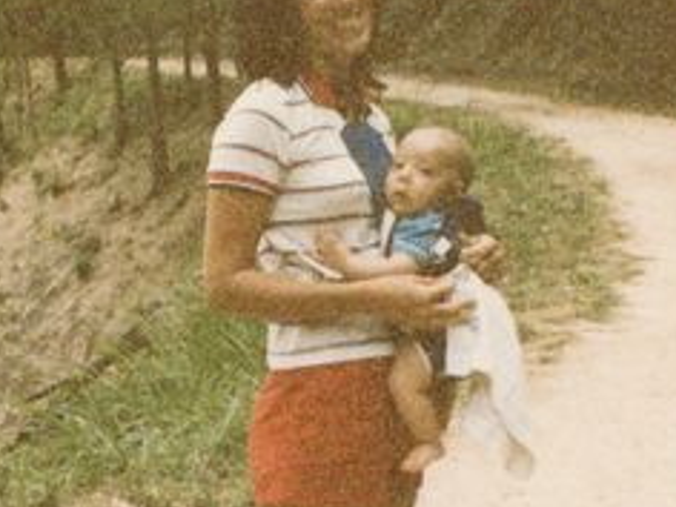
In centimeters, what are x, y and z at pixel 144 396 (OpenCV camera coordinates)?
(-110, 82, 776)

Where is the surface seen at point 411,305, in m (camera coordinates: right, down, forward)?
(0.13, 0.10, 2.60)

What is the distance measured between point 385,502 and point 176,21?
20.8m

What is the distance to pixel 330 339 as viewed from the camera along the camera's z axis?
2697 mm

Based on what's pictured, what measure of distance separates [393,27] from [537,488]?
26.2 meters

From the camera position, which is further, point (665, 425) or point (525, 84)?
point (525, 84)

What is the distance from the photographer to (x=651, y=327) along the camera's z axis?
27.8 feet

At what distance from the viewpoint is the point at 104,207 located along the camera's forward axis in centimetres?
2632

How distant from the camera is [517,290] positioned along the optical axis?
31.6 feet

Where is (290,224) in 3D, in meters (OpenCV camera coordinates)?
(-0.09, -0.06, 2.68)

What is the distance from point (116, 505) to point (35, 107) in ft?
91.0

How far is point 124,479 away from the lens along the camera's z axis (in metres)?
6.07

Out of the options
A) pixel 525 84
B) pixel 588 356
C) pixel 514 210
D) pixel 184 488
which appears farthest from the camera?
pixel 525 84

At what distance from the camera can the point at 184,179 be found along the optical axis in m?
25.0

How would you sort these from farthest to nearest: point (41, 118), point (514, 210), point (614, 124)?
point (41, 118) > point (614, 124) > point (514, 210)

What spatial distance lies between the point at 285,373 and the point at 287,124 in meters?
0.50

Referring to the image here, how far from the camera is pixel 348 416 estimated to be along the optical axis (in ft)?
8.85

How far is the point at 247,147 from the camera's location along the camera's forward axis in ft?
8.49

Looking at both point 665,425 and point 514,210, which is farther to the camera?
point 514,210

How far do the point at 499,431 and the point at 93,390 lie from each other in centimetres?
591

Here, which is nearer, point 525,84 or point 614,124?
point 614,124

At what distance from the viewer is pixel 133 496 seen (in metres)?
5.85

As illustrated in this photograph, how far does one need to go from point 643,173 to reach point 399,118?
697cm
